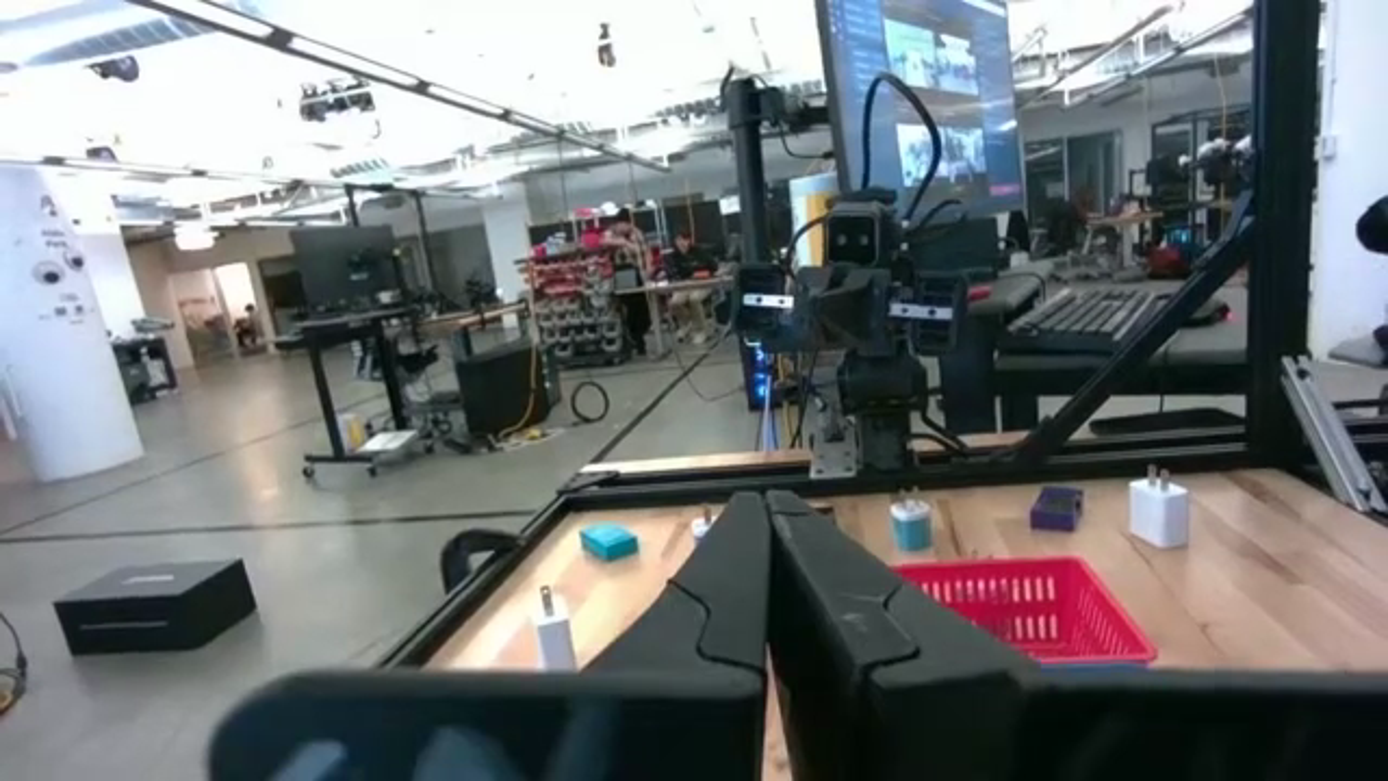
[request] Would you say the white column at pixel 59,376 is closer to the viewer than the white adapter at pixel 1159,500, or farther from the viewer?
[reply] Farther.
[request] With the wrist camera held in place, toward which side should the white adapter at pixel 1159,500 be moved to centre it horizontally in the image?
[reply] Left.
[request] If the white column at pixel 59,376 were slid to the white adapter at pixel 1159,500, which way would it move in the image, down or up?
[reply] Down.
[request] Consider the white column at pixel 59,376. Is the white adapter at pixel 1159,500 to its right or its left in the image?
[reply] Right.
